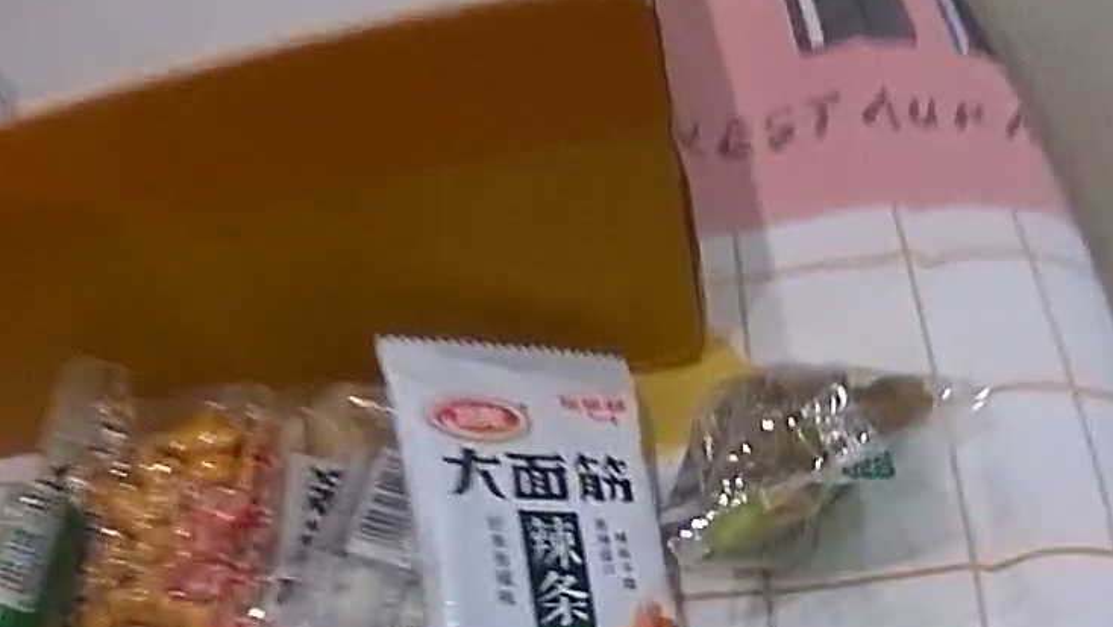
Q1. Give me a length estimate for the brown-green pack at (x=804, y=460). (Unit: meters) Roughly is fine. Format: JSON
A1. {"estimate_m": 0.06}

